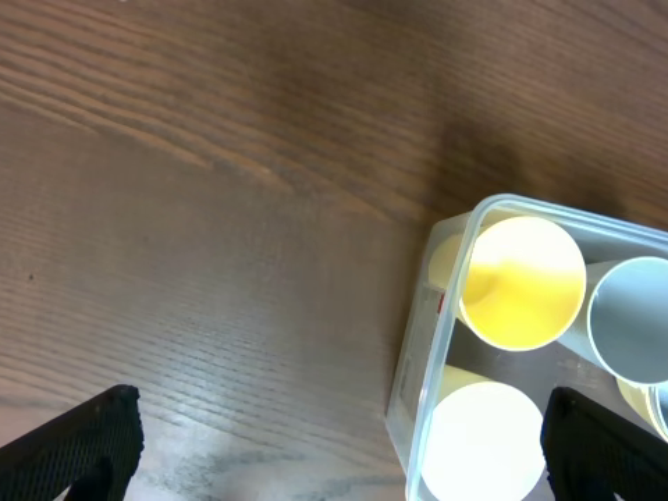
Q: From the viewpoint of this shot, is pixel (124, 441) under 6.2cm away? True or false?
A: False.
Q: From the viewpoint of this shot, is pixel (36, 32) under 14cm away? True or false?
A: False.
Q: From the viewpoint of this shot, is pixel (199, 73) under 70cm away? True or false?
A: True.
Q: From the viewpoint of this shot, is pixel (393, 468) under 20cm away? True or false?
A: False.
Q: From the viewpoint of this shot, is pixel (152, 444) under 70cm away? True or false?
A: True.
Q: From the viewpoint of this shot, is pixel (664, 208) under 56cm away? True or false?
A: True.
